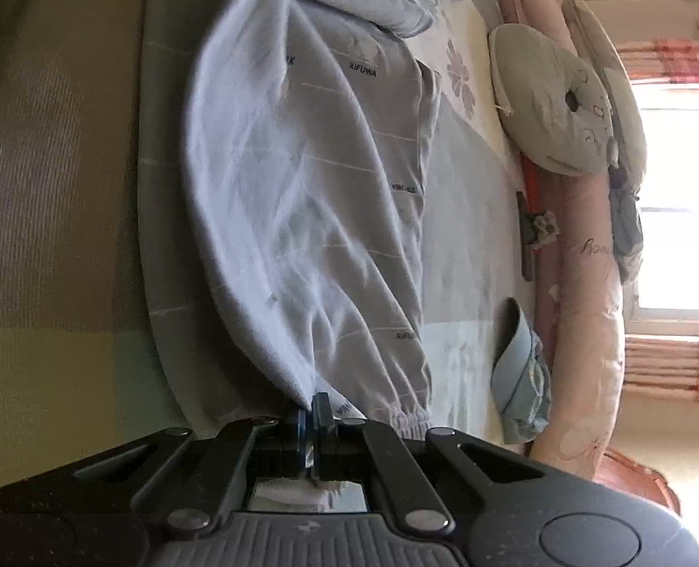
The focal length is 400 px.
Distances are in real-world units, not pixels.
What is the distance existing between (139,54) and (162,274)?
0.282ft

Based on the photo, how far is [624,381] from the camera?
1.934m

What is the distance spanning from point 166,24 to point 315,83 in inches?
3.25

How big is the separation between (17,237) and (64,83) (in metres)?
0.054

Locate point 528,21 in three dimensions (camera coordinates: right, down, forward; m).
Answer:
(0.491, -0.697, 0.827)

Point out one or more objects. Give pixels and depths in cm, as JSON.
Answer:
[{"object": "small crumpled blue garment", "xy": [523, 377], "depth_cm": 53.8}, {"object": "round plush cushion", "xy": [555, 101], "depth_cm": 62.5}]

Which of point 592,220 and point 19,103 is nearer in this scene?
point 19,103

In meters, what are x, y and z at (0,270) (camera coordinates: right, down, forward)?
(-0.099, -0.006, 0.084)

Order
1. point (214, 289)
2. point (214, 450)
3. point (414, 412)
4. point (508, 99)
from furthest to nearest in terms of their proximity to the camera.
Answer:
point (508, 99) > point (414, 412) > point (214, 289) > point (214, 450)

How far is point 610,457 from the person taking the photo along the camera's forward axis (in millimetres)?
1264

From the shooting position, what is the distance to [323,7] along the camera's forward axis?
0.206m

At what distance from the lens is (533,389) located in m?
0.546

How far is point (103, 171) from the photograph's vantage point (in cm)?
11.2

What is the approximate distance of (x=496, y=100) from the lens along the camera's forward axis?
611mm

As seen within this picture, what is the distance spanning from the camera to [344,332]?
0.655 feet

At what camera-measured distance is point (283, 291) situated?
0.531 feet

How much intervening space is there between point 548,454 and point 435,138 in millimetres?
719

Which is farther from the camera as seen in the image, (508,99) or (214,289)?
(508,99)
